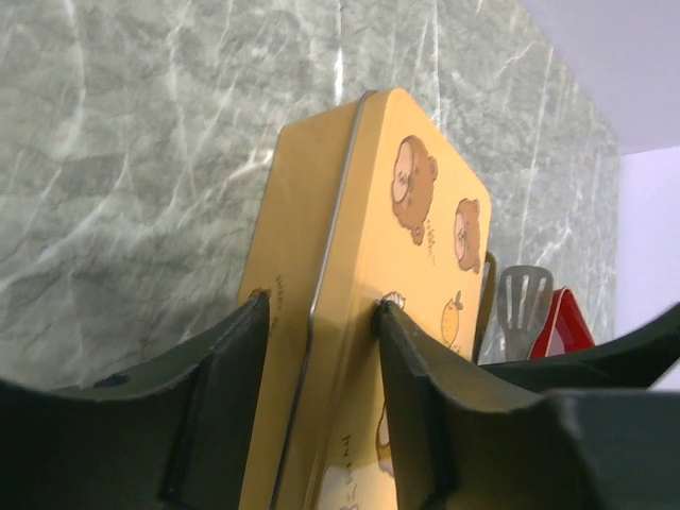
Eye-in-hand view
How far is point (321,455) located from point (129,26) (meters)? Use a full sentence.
Between point (321,455) and point (129,26), the distance is 0.163 m.
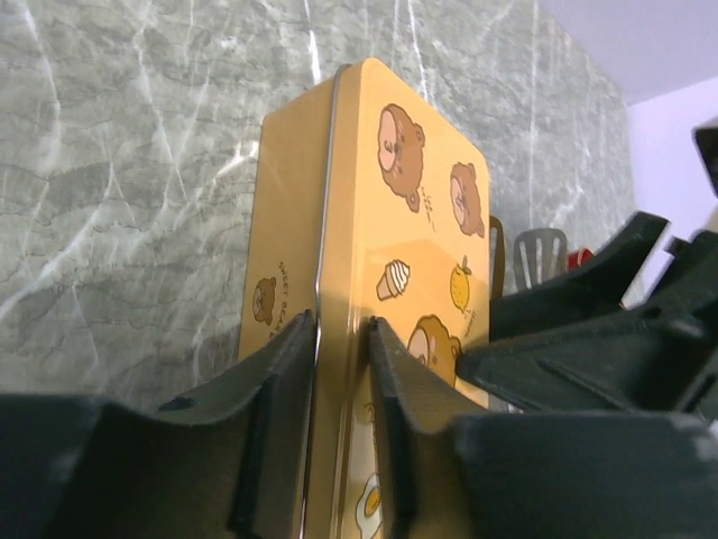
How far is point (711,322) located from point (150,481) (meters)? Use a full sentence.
Between point (711,322) and point (150,481), the distance is 0.199 m.
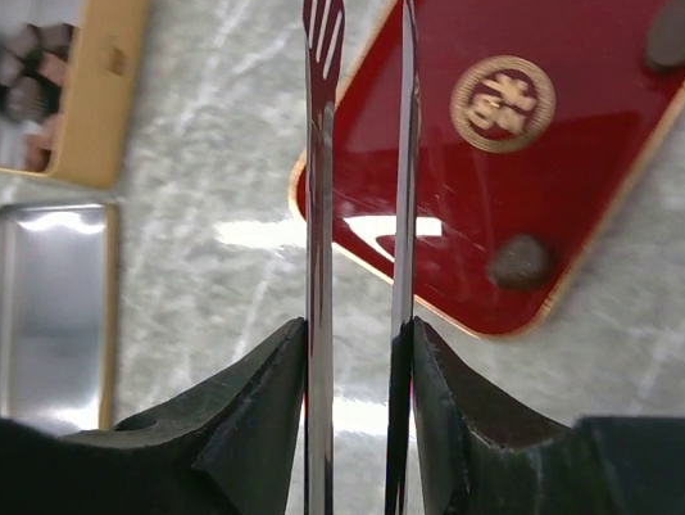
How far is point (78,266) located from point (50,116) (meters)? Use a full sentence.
Between point (78,266) and point (50,116), the distance is 0.123 m.
